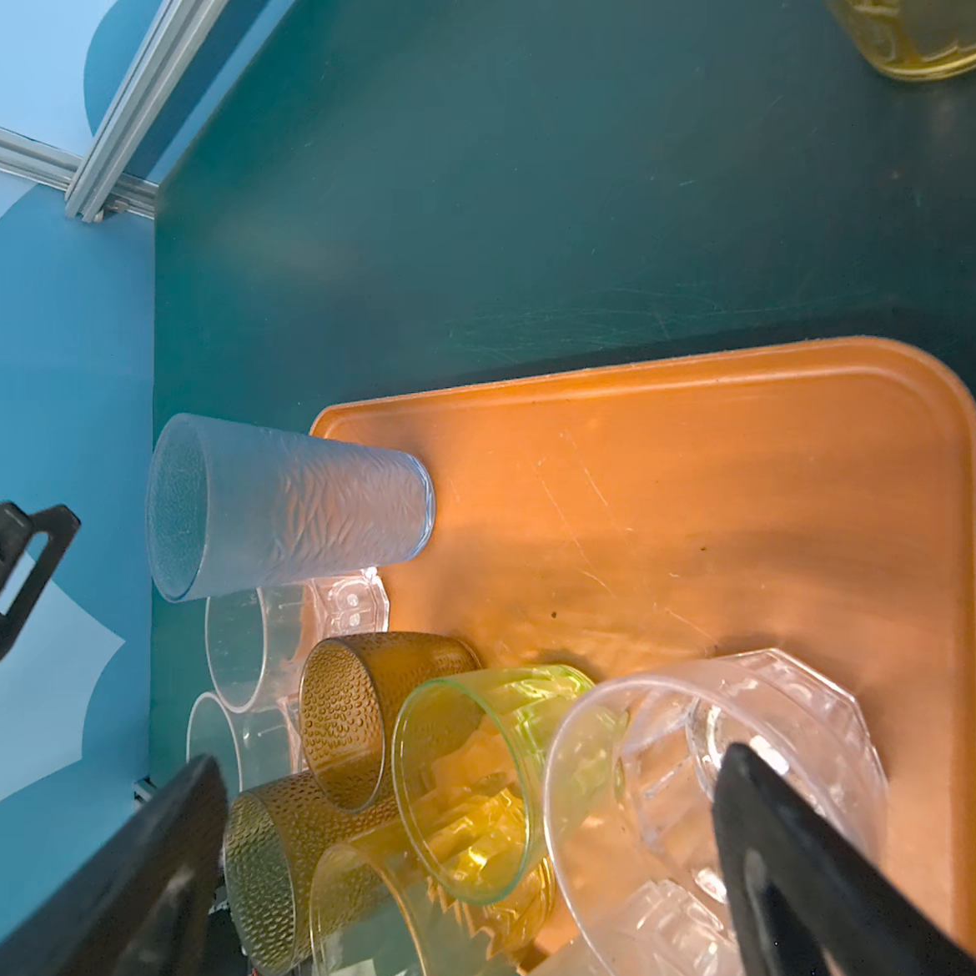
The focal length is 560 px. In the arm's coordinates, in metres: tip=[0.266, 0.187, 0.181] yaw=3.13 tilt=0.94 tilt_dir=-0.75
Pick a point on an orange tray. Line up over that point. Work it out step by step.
Orange tray: pixel (704, 505)
Going straight down, the gripper lands at: (760, 640)
Error right in the picture ≈ -0.020 m
Error up in the picture ≈ 0.047 m
Picture right, in the arm's axes = (cos(yaw), sin(yaw)) = (cos(3.13), sin(3.13)) = (-1.000, 0.012)
Picture up, in the arm's axes = (-sin(yaw), cos(yaw)) = (-0.012, -1.000)
Move = error right * picture right + error up * picture up = -0.020 * (-1.000, 0.012) + 0.047 * (-0.012, -1.000) = (0.019, -0.047) m
Goal = tip + move = (0.266, 0.187) + (0.019, -0.047) = (0.285, 0.140) m
Length of the move = sqrt(0.019^2 + (-0.047)^2) = 0.051 m
Lined up already (within 0.02 m)? 0.051 >= 0.02, so no
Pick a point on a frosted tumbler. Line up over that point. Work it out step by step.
Frosted tumbler: pixel (270, 505)
Going straight down, the gripper lands at: (760, 640)
Error right in the picture ≈ -0.173 m
Error up in the picture ≈ 0.049 m
Picture right, in the arm's axes = (cos(yaw), sin(yaw)) = (cos(3.13), sin(3.13)) = (-1.000, 0.012)
Picture up, in the arm's axes = (-sin(yaw), cos(yaw)) = (-0.012, -1.000)
Move = error right * picture right + error up * picture up = -0.173 * (-1.000, 0.012) + 0.049 * (-0.012, -1.000) = (0.172, -0.051) m
Goal = tip + move = (0.266, 0.187) + (0.172, -0.051) = (0.438, 0.136) m
Length of the move = sqrt(0.172^2 + (-0.051)^2) = 0.179 m
Lined up already (within 0.02 m)? 0.179 >= 0.02, so no
